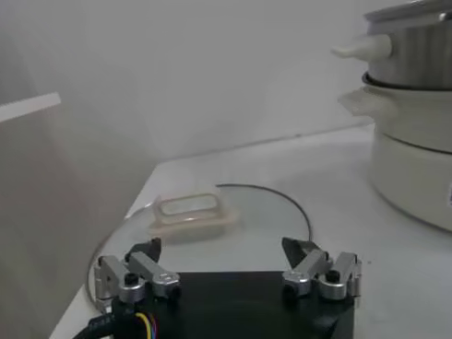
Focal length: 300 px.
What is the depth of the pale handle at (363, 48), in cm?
31.5
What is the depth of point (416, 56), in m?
0.270
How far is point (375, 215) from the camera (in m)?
0.363
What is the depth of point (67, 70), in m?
0.649
